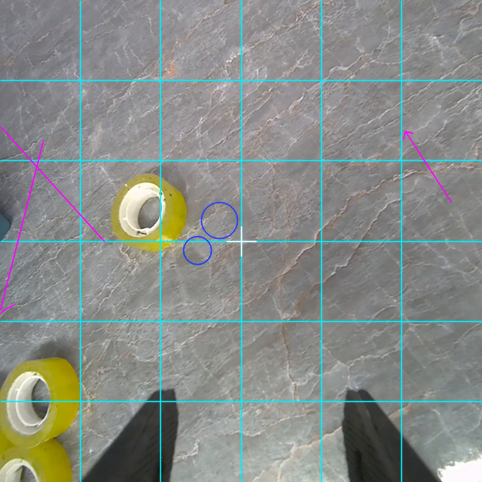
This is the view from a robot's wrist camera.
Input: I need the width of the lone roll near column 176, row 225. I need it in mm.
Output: around 52 mm
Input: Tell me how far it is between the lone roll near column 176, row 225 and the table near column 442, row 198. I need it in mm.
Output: around 167 mm
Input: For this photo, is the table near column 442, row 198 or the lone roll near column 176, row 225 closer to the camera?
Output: the table
